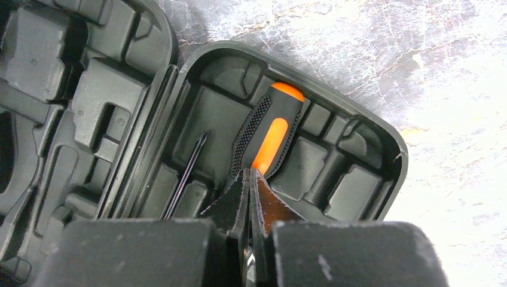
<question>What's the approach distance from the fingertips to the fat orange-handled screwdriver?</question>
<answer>1.5 cm</answer>
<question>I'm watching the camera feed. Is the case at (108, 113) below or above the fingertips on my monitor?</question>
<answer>Above</answer>
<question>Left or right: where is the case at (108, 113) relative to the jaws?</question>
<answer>Left</answer>
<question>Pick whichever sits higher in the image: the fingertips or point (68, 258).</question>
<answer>The fingertips</answer>
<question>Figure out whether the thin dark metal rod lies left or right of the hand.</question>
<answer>Left</answer>
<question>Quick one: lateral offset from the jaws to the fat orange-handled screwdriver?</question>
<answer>0.8 cm to the right</answer>
